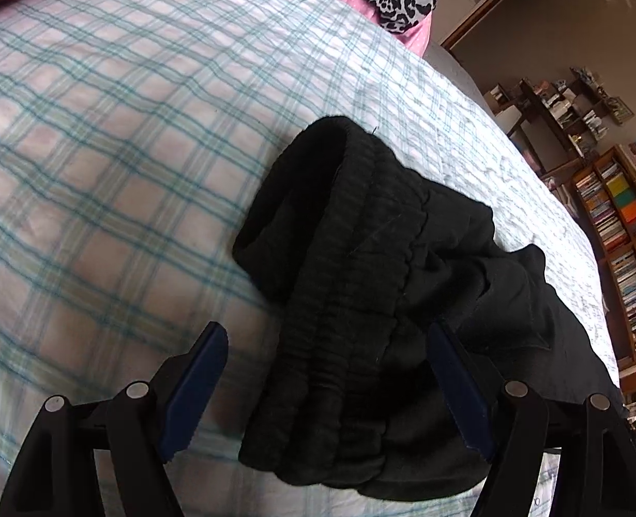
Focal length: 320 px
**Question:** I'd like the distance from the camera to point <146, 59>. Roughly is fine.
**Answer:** Point <146, 59> lies at roughly 0.16 metres from the camera.

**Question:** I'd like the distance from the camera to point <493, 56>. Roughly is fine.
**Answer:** Point <493, 56> lies at roughly 3.37 metres from the camera.

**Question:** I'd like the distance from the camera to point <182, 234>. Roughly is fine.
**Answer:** Point <182, 234> lies at roughly 0.14 metres from the camera.

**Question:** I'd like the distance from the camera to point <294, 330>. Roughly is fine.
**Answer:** Point <294, 330> lies at roughly 0.12 metres from the camera.

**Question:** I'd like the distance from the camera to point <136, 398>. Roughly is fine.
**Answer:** Point <136, 398> lies at roughly 0.06 metres from the camera.

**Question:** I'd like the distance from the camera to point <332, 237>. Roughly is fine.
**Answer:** Point <332, 237> lies at roughly 0.13 metres from the camera.

